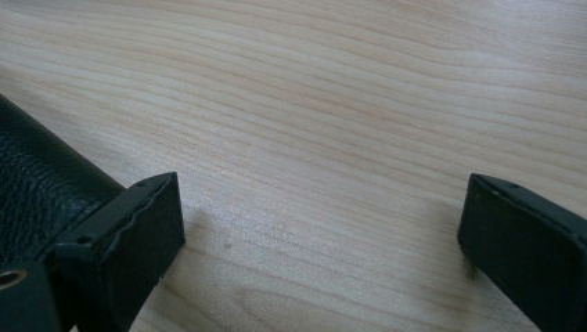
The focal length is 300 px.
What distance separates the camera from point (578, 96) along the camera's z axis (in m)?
0.123

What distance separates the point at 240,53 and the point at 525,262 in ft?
0.412

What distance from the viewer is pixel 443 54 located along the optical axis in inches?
5.30

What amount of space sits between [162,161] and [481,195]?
0.102 m

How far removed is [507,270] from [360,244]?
0.039m

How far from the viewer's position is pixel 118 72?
0.131 m

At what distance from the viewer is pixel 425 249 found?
9.5 centimetres

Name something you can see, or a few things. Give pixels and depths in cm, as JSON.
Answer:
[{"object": "wallet", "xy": [35, 187], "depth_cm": 8.5}]

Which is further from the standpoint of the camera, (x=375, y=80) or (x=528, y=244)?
(x=375, y=80)

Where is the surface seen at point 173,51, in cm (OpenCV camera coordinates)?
(-5.4, -5.2, 13.6)

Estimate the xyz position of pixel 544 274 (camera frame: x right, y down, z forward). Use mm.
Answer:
(52, 23, 62)

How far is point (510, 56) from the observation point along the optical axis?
13.4 cm

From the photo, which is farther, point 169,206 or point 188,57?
point 188,57

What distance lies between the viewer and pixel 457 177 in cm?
10.7

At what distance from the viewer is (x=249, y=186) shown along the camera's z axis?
106 millimetres

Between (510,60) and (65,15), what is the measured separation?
21.2 centimetres

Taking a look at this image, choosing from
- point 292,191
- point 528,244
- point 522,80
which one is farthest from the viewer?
point 522,80

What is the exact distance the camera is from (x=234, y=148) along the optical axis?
4.43 inches
